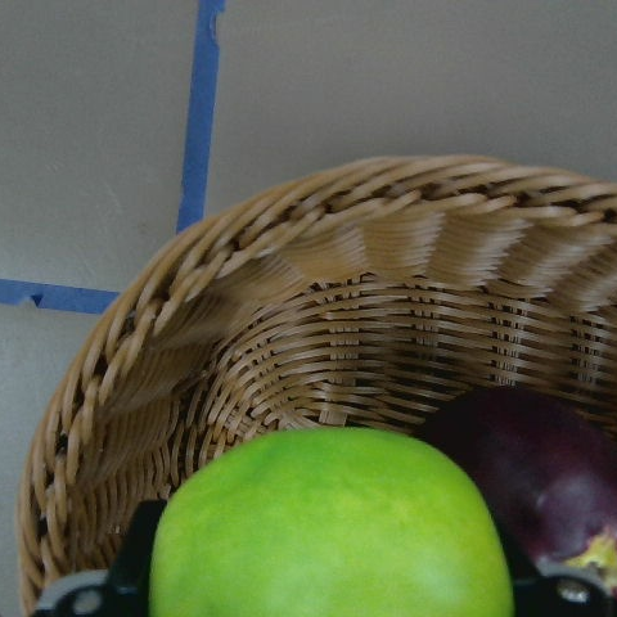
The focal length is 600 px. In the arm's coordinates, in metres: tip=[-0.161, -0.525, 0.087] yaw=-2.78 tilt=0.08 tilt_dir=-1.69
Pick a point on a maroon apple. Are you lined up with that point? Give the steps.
Maroon apple: at (550, 482)
Spot straight below the gripper: (307, 523)
Offset right in the picture ≈ 0.071 m
Offset up in the picture ≈ 0.005 m
Picture right, in the arm's axes = (cos(yaw), sin(yaw)) = (cos(-2.78), sin(-2.78)) = (-0.935, -0.354)
Picture up, in the arm's axes = (-sin(yaw), cos(yaw)) = (0.354, -0.935)
Move = offset right × picture right + offset up × picture up = 0.071 × (-0.935, -0.354) + 0.005 × (0.354, -0.935) = (-0.065, -0.030) m
Goal = tip + move = (-0.161, -0.525) + (-0.065, -0.030) = (-0.226, -0.555) m
Length of the move = √((-0.065)² + (-0.030)²) = 0.072 m
Lined up (within 0.02 m)? 0.072 ≥ 0.02, so no
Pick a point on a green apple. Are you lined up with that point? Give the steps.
Green apple: at (332, 527)
Spot straight below the gripper: (307, 523)
Offset right in the picture ≈ 0.002 m
Offset up in the picture ≈ 0.013 m
Picture right, in the arm's axes = (cos(yaw), sin(yaw)) = (cos(-2.78), sin(-2.78)) = (-0.935, -0.354)
Picture up, in the arm's axes = (-sin(yaw), cos(yaw)) = (0.354, -0.935)
Move = offset right × picture right + offset up × picture up = 0.002 × (-0.935, -0.354) + 0.013 × (0.354, -0.935) = (0.003, -0.013) m
Goal = tip + move = (-0.161, -0.525) + (0.003, -0.013) = (-0.158, -0.538) m
Length of the move = √(0.003² + (-0.013)²) = 0.013 m
Lined up (within 0.02 m)? 0.013 < 0.02, so yes
